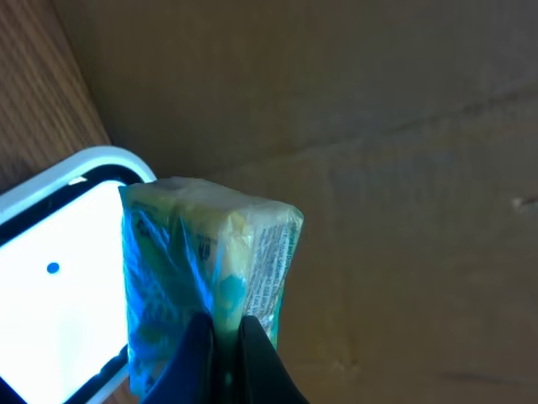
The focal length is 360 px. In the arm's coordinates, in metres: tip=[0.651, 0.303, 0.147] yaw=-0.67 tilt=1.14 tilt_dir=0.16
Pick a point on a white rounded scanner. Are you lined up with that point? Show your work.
White rounded scanner: at (5, 303)
Spot straight below the gripper: (70, 326)
Offset right in the picture ≈ -0.024 m
Offset up in the picture ≈ 0.008 m
Picture right, in the arm's axes = (cos(yaw), sin(yaw)) = (cos(-0.67), sin(-0.67)) = (0.784, -0.621)
Picture up, in the arm's axes = (-sin(yaw), cos(yaw)) = (0.621, 0.784)
Move = offset right × picture right + offset up × picture up = -0.024 × (0.784, -0.621) + 0.008 × (0.621, 0.784) = (-0.014, 0.021) m
Target = tip + move = (0.651, 0.303) + (-0.014, 0.021) = (0.637, 0.324) m
Length of the move = √((-0.014)² + 0.021²) = 0.025 m
Lined up (within 0.02 m)? 0.025 ≥ 0.02, so no
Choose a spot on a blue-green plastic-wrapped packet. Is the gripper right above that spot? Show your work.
Blue-green plastic-wrapped packet: at (206, 264)
Spot straight below the gripper: (70, 326)
Offset right in the picture ≈ -0.016 m, after correcting for the viewing angle (in raw pixels, the point is right of the landing spot)
Offset up in the picture ≈ 0.017 m
Picture right, in the arm's axes = (cos(yaw), sin(yaw)) = (cos(-0.67), sin(-0.67)) = (0.784, -0.621)
Picture up, in the arm's axes = (-sin(yaw), cos(yaw)) = (0.621, 0.784)
Move = offset right × picture right + offset up × picture up = -0.016 × (0.784, -0.621) + 0.017 × (0.621, 0.784) = (-0.002, 0.023) m
Target = tip + move = (0.651, 0.303) + (-0.002, 0.023) = (0.649, 0.326) m
Length of the move = √((-0.002)² + 0.023²) = 0.023 m
Lined up (within 0.02 m)? 0.023 ≥ 0.02, so no
